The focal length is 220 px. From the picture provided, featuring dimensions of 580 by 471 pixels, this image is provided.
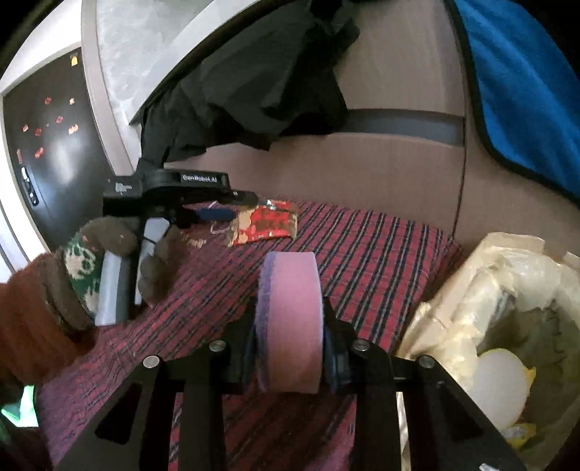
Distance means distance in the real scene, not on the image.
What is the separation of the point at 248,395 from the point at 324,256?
144 mm

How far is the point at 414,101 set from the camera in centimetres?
14.5

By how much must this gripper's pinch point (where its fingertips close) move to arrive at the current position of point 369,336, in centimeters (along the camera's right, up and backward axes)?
(5.6, -2.7, -1.0)

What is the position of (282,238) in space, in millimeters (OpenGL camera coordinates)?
(-7, 7, -254)

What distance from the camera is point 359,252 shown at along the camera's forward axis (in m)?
0.207

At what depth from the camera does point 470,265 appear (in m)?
0.134

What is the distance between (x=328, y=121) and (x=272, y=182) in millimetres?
150

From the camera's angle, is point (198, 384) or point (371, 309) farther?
point (371, 309)

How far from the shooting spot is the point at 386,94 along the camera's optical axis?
158 millimetres

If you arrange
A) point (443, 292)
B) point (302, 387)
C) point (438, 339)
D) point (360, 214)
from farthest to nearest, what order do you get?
point (360, 214) > point (443, 292) > point (438, 339) > point (302, 387)

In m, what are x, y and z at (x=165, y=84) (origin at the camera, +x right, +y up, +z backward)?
(-0.267, 0.349, -0.332)

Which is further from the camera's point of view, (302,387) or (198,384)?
(302,387)

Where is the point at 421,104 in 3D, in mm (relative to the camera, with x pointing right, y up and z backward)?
(119, 126, -142)

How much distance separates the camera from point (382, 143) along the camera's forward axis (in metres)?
0.194

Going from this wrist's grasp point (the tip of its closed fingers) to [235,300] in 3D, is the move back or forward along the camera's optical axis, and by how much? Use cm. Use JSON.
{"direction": "forward", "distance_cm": 6.7}

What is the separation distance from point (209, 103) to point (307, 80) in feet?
0.478

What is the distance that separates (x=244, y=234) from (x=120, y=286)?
0.501 feet

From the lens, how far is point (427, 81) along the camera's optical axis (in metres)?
0.124

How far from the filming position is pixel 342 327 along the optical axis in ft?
0.305

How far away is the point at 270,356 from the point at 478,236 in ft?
0.752

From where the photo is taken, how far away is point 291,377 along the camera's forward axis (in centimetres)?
8.0

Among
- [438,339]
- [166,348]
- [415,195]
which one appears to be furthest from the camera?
[415,195]

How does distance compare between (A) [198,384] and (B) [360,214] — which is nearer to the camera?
(A) [198,384]

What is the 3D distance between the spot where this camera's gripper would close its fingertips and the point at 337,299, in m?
0.058

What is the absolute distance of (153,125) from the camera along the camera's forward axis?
1.401 feet

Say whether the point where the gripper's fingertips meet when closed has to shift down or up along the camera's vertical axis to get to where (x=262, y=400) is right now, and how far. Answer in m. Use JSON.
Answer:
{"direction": "down", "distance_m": 0.064}

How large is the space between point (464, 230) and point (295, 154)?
22.5 cm
